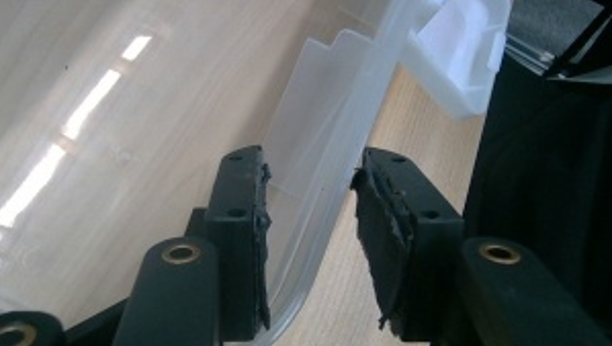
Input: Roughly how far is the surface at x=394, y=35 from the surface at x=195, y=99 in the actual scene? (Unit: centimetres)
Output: 11.2 centimeters
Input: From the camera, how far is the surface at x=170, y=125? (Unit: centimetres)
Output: 20.5 centimeters
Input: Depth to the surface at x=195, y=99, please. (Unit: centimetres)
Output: 21.4 centimeters
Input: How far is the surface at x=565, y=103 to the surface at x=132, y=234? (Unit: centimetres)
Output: 34.9 centimeters
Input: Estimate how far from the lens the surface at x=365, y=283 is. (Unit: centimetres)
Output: 20.1 centimeters
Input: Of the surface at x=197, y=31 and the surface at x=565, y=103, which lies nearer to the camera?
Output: the surface at x=197, y=31
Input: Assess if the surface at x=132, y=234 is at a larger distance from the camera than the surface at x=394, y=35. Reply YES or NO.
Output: YES
